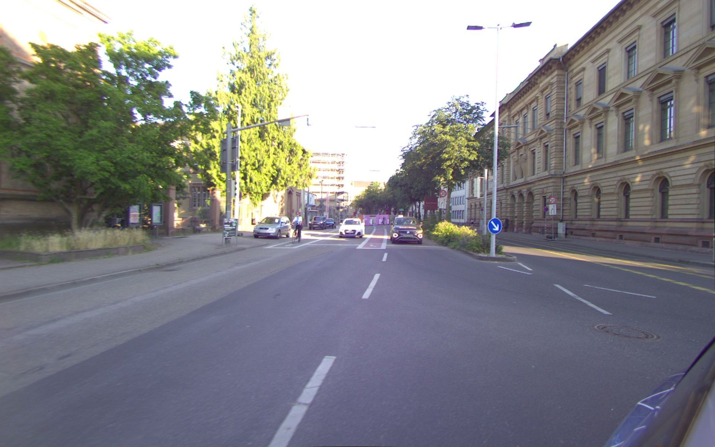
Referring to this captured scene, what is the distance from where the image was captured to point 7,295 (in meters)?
6.76

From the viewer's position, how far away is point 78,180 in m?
12.6

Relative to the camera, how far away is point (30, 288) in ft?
23.6

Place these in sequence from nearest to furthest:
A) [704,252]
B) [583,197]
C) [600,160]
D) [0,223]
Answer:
[0,223] < [704,252] < [600,160] < [583,197]

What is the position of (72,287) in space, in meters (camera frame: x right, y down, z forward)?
(-6.11, 1.43, 8.06)

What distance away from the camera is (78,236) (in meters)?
11.3

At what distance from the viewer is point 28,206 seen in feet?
44.6

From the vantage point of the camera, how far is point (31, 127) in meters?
9.59

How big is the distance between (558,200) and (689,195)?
14.2 m

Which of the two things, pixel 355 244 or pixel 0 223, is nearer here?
pixel 0 223

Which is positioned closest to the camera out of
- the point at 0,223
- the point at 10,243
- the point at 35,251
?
the point at 35,251

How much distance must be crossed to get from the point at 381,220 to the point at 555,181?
44.2 meters

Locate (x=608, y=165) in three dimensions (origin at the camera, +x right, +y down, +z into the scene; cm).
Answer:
(1933, -388, 2795)

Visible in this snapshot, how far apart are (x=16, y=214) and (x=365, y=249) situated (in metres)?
13.3

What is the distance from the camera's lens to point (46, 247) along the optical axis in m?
10.6

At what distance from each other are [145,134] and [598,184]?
31.8 metres

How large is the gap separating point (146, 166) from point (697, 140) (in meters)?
26.7

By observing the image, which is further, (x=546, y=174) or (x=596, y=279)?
(x=546, y=174)

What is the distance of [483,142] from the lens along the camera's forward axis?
89.2ft

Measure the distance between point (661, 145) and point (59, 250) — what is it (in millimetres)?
30305

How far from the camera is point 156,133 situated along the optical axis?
13219 millimetres

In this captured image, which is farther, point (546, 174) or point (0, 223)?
point (546, 174)

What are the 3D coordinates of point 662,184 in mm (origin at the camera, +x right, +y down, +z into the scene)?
(19338, -2108, 23078)
